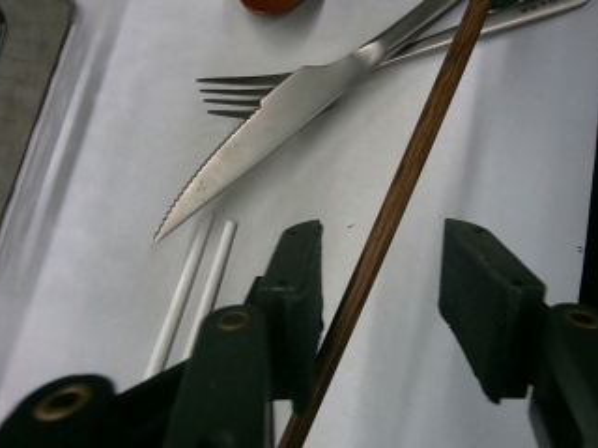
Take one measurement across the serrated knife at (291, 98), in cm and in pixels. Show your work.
Physical span ≈ 1.9 cm
Edges: (280, 85), (308, 120)
Apparent span = √((308 - 280)² + (120 - 85)²) = 45 px
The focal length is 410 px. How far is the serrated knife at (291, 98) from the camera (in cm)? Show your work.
Distance from the camera = focal length × physical span / apparent span = 410 × 1.9 / 45 = 17.3 cm
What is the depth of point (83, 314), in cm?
17.8
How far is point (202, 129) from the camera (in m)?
0.191
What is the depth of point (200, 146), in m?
0.190
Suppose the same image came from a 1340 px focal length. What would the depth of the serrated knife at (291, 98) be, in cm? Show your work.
Distance from the camera = focal length × physical span / apparent span = 1340 × 1.9 / 45 = 56.6 cm
